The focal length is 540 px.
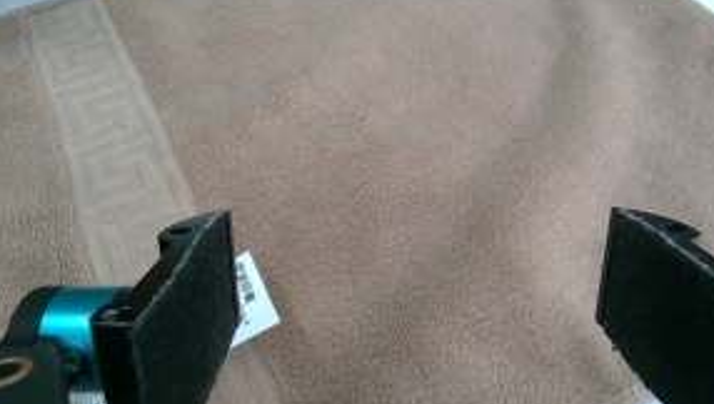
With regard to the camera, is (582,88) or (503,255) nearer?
(503,255)

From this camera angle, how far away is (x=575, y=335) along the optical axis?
0.188 meters

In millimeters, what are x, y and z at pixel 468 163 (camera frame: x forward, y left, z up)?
(241, -49, 17)

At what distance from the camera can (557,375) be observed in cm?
18.0

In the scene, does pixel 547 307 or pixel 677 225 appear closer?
pixel 677 225

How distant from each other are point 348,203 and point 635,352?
0.491 ft

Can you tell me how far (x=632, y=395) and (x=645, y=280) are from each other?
0.109m

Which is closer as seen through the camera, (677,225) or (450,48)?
(677,225)

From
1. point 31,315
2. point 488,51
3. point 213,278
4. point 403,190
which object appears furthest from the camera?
point 488,51

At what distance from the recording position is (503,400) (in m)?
0.175

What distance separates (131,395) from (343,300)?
135mm

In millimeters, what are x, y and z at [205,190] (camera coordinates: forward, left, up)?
(236, 65, 5)

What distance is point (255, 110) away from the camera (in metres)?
0.268

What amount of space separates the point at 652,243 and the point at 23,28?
35.2 cm

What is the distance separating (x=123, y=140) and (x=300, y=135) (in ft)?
0.274

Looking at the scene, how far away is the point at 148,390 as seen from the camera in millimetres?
69

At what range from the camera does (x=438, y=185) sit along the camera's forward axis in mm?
233

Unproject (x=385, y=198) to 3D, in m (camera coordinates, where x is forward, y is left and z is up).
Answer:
(0.231, -0.012, 0.001)

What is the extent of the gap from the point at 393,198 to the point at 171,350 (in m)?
0.161

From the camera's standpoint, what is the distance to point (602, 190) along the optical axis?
0.736 ft

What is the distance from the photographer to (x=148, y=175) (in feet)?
0.797

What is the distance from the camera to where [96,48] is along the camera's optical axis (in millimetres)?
305

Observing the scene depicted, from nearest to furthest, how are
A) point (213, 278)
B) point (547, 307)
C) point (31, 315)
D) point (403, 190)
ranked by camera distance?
1. point (31, 315)
2. point (213, 278)
3. point (547, 307)
4. point (403, 190)
